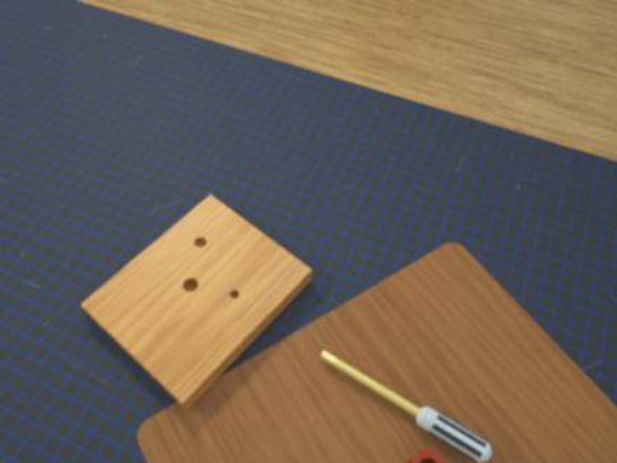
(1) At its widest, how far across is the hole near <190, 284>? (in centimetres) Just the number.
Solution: 1.1
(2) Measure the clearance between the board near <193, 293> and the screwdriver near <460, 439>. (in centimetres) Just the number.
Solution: 4.2
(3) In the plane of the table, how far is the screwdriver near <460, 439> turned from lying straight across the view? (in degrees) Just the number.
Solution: 32
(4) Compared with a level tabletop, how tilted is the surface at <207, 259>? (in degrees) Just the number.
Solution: 0
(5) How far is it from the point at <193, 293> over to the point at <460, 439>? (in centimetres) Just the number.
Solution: 18.9
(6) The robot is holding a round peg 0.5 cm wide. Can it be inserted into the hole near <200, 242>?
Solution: yep
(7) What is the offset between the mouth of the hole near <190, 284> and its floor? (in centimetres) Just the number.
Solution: 0.8
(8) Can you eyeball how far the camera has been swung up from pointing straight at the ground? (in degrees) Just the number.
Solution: 34
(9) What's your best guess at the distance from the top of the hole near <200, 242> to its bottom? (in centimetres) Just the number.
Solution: 0.6
